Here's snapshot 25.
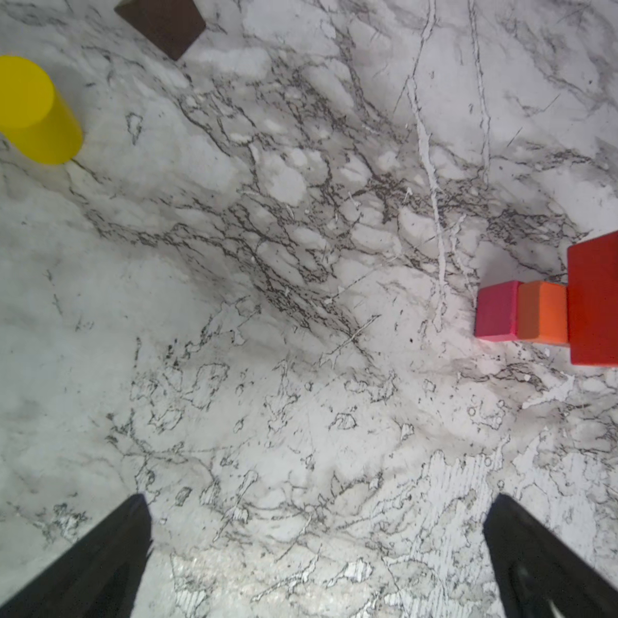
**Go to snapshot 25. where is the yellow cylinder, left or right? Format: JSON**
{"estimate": "left"}

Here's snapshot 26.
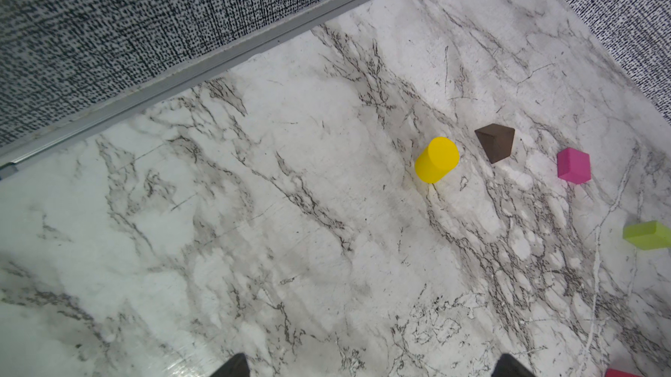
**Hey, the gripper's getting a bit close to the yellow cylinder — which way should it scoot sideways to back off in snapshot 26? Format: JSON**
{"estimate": "left"}

